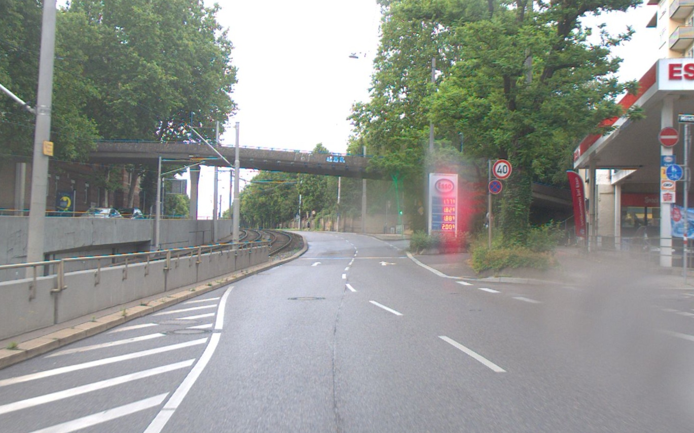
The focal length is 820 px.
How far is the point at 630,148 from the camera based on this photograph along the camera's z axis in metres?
38.3

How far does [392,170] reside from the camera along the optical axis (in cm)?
5315

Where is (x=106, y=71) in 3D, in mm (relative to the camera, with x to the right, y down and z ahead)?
(-20023, -11520, 68153)

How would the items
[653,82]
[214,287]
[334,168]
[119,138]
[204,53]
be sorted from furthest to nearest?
[204,53]
[119,138]
[334,168]
[653,82]
[214,287]

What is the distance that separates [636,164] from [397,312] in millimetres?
31590

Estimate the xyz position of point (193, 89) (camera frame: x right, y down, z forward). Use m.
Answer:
(-14.49, -11.42, 77.22)

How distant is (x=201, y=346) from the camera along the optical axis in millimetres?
10885

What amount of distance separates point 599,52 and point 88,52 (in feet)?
167

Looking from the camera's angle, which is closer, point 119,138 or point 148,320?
point 148,320

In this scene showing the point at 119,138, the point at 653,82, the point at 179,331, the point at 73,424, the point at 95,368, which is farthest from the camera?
the point at 119,138

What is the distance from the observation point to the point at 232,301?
1784cm

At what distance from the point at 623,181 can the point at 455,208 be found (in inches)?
434

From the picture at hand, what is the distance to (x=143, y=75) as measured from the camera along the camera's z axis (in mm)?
65581

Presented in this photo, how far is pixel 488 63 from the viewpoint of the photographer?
23.6 meters

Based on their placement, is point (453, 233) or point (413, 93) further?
point (413, 93)

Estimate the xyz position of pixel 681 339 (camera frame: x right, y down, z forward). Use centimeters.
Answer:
(462, 162, 1131)

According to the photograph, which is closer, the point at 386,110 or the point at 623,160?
the point at 623,160

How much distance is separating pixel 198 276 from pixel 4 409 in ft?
49.4

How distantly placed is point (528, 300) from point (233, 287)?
8621 mm

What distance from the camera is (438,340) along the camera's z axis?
11.2 m

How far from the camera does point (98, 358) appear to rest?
9.85m

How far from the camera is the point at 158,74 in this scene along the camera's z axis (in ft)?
216

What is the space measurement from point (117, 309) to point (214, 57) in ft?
218
